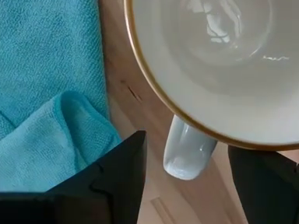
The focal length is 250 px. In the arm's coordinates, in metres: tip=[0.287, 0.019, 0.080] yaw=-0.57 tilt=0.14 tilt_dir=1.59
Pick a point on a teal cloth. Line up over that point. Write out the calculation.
Teal cloth: pixel (4, 74)
Spot straight below the gripper: (191, 99)
Error right in the picture ≈ -0.145 m
Error up in the picture ≈ 0.019 m
Picture right, in the arm's axes = (cos(yaw), sin(yaw)) = (cos(-0.57), sin(-0.57)) = (0.842, -0.540)
Picture up, in the arm's axes = (-sin(yaw), cos(yaw)) = (0.540, 0.842)
Move = error right * picture right + error up * picture up = -0.145 * (0.842, -0.540) + 0.019 * (0.540, 0.842) = (-0.112, 0.094) m
Target = tip + move = (0.287, 0.019) + (-0.112, 0.094) = (0.175, 0.113) m
Length of the move = sqrt((-0.112)^2 + 0.094^2) = 0.146 m
Lined up before the move (within 0.02 m)? 0.146 >= 0.02, so no
